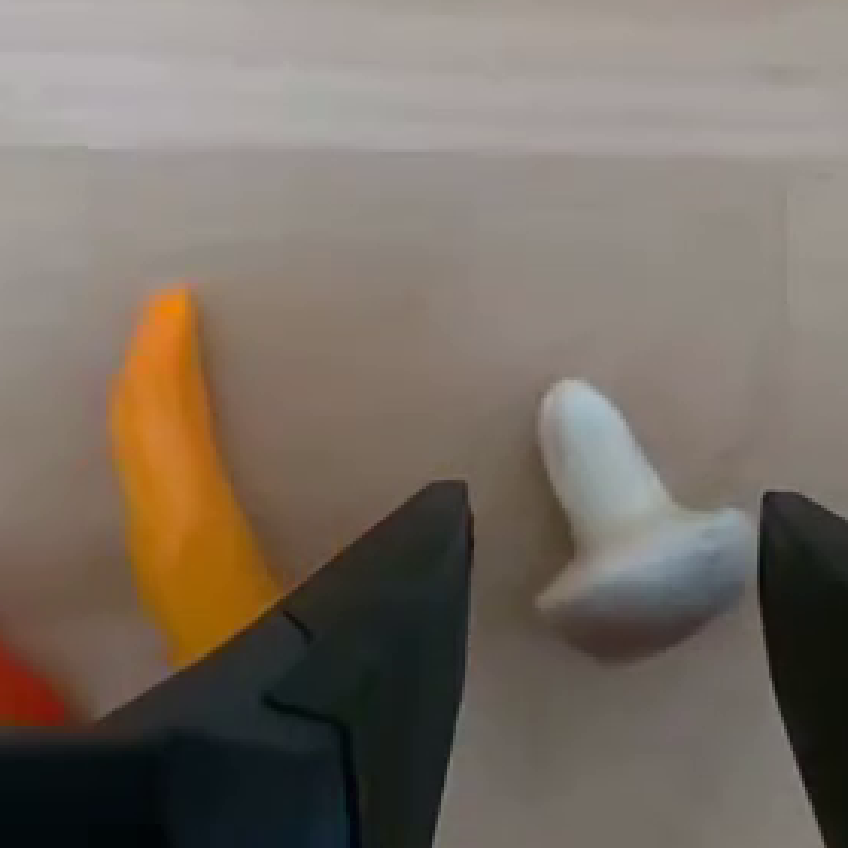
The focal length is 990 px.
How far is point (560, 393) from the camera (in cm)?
13.0
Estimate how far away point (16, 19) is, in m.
0.117
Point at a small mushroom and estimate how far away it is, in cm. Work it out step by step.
Position in the image: (651, 579)
Edges: (541, 614), (657, 478)
Apparent size = √((657 - 541)² + (614 - 478)²) = 179 px
True size ≈ 2.2 cm
Distance = focal length × true size / apparent size = 990 × 2.2 / 179 = 12.2 cm
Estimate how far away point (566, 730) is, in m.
0.135
